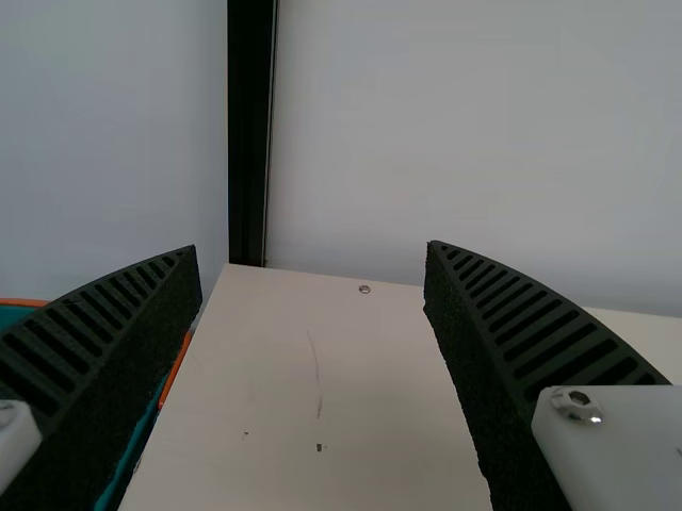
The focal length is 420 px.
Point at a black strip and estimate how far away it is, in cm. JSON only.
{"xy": [252, 20], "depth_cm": 37.1}
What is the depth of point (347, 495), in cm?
30.0
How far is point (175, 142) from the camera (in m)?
0.468
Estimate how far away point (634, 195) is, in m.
0.505
